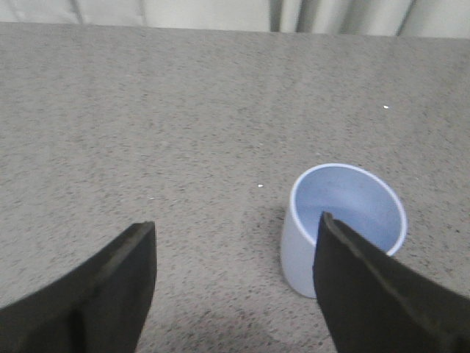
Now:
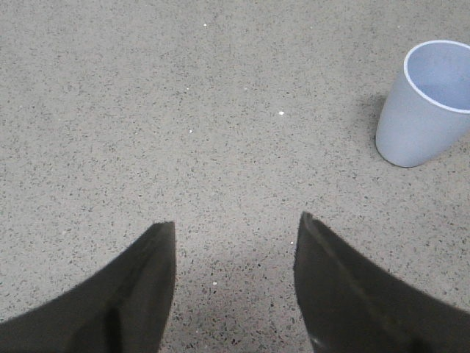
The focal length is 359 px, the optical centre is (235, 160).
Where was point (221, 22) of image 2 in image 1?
[297, 87]
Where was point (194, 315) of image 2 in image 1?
out of view
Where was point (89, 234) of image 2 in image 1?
hidden
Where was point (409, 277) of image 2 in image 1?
out of view
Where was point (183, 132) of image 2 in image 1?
[253, 185]
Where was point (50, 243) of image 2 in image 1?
hidden
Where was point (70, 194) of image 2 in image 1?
hidden
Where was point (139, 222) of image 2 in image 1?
[202, 270]
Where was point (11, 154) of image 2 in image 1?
[86, 177]
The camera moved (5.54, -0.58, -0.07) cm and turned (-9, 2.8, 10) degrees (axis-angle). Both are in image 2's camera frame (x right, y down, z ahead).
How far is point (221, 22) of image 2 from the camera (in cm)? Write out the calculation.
Same point in image 1: (297, 87)
Lens distortion: small
With the camera's turn undone = (297, 87) rotated by (9, -2.8, -10) degrees = (262, 18)
Parallax in x = 262 - 221 = 41 px
Pixels from centre = 262 - 235 = 27 px
Depth = (focal length × move right - pixels from centre × move ahead) / parallax = (359 × 5.54 - 27 × (-0.07)) / 41 = (1988.86 - (-1.89)) / 41 = 1990.75 / 41 = 48.6 cm
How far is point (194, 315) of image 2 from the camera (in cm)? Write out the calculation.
Same point in image 1: out of view, so can't triangulate
Depth by eye ≈ 29.1 cm
